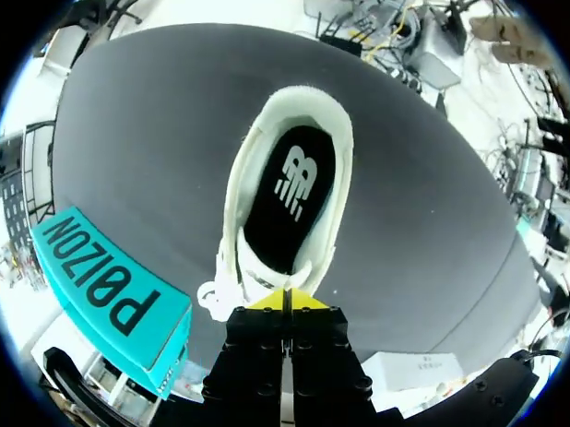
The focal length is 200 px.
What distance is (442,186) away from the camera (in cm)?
18.6

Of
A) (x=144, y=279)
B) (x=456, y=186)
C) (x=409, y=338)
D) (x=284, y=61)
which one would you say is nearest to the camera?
(x=284, y=61)

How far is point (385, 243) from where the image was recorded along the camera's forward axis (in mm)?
217

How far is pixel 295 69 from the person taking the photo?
0.165 metres

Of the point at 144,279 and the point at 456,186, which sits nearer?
the point at 456,186

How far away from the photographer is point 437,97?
634 mm

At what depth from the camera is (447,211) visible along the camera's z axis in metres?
0.195

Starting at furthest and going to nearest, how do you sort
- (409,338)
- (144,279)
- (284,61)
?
(409,338) → (144,279) → (284,61)

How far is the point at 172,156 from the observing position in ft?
0.677

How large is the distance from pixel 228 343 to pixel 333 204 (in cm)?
10.5

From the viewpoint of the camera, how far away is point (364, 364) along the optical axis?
298 mm

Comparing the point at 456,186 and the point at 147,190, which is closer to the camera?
the point at 456,186

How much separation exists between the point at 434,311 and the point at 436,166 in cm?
27.0

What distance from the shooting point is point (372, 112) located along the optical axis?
0.173 meters

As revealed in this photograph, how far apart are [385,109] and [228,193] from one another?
0.183 m

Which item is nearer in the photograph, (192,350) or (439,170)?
(439,170)

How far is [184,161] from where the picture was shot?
208 mm

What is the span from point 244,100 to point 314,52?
0.312ft

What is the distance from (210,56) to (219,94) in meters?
0.059

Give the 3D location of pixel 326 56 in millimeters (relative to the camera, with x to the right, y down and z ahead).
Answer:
(44, -170, 156)

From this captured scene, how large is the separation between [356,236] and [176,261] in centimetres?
25.6

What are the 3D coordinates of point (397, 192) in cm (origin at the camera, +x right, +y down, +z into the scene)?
(12.8, -2.5, 19.6)

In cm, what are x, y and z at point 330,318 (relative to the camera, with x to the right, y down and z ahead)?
(2.1, 4.8, 7.9)
